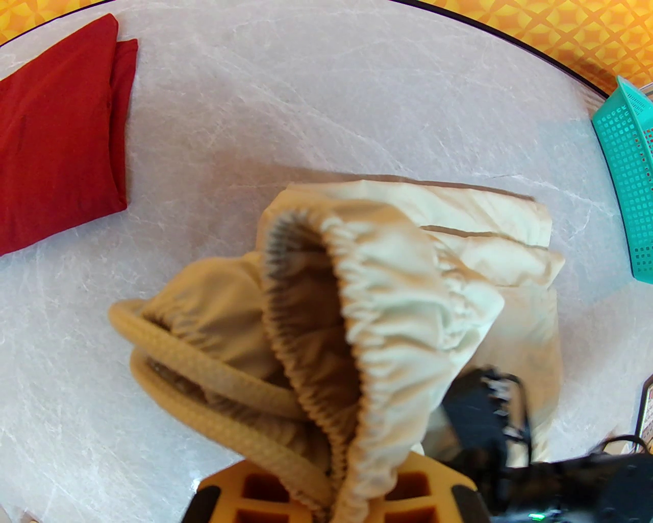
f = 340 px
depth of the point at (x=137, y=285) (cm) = 21
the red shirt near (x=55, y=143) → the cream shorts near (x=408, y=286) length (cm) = 27
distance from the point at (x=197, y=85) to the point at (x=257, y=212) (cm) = 13
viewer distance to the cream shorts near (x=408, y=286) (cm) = 7
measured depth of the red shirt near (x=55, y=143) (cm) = 18
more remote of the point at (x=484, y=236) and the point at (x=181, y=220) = point at (x=484, y=236)
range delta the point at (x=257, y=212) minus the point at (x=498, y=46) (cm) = -9
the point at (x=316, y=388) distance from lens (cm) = 6
